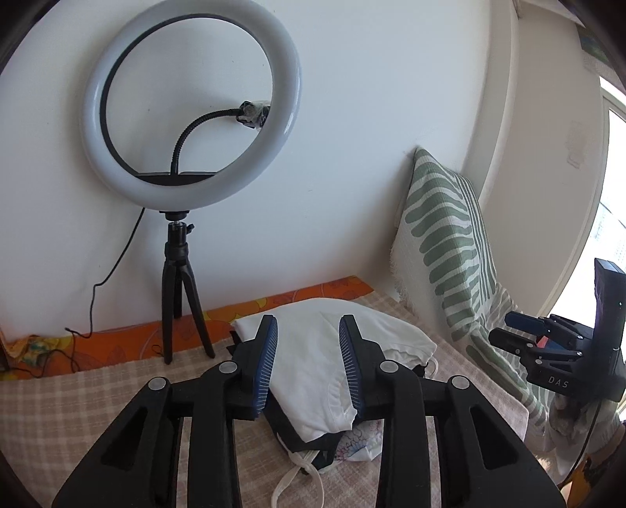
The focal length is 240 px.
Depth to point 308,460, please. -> 0.198 m
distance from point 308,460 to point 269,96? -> 0.465 m
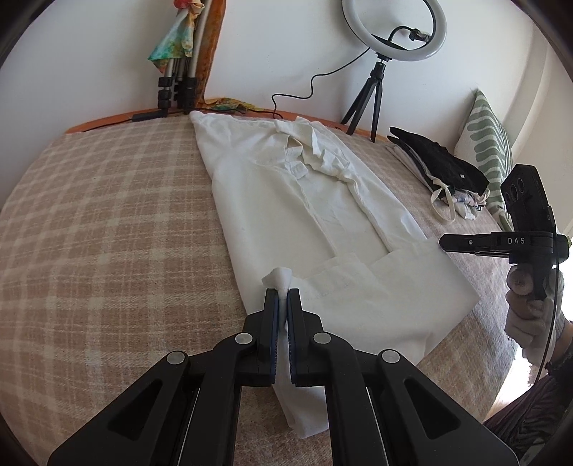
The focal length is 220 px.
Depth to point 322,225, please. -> 0.199 m
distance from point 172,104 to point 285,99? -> 0.254 m
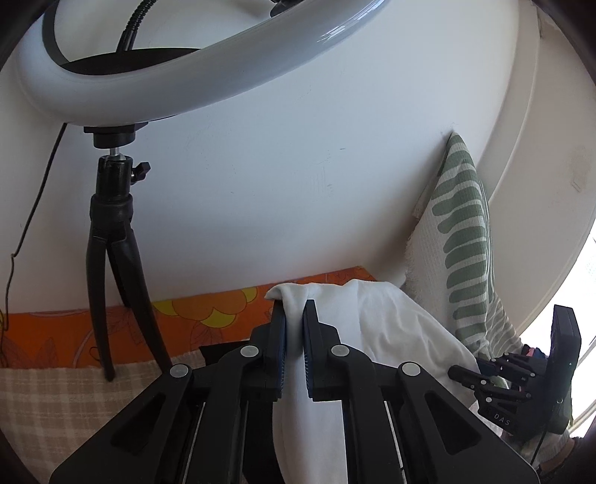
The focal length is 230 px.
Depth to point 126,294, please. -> 0.132 m
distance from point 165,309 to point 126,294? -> 0.139 m
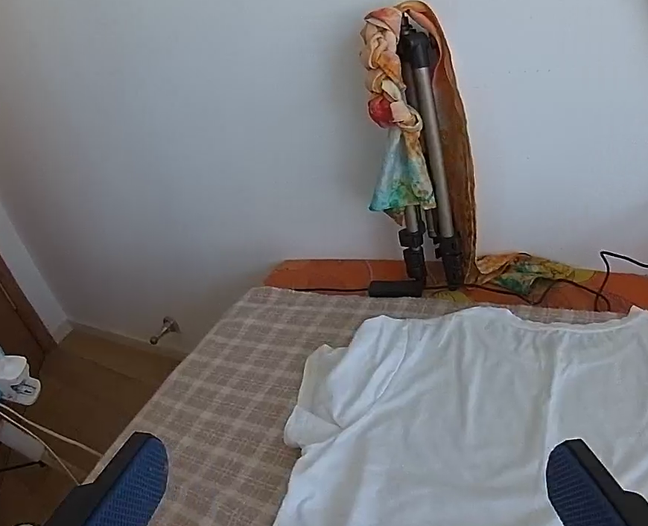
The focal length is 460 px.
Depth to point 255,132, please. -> 0.642 m
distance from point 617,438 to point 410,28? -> 0.429 m
